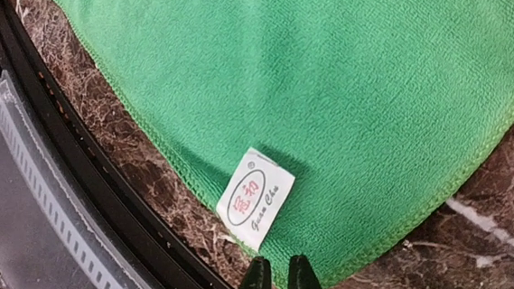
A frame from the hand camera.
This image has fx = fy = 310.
<question>Gripper tips nearest to the green towel at (x=365, y=39) or the white label at (x=257, y=191)?</question>
<answer>white label</answer>
